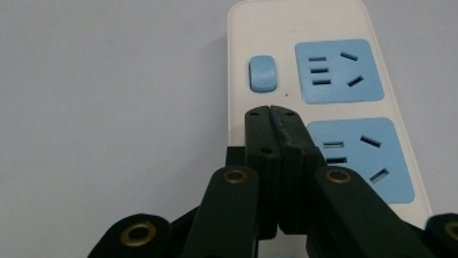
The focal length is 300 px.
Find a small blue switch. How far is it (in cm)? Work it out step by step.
Location: (261, 64)
Opposite edges: (249, 74), (276, 74)
Span in the image = 276 - 249 = 27 px
True span: about 1.2 cm
Depth = focal length * true span / span in the image = 300 * 1.2 / 27 = 13.3 cm
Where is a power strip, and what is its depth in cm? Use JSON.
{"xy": [307, 68], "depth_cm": 13.1}
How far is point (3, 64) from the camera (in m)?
0.18
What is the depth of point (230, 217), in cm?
5.9
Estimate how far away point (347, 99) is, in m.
0.12
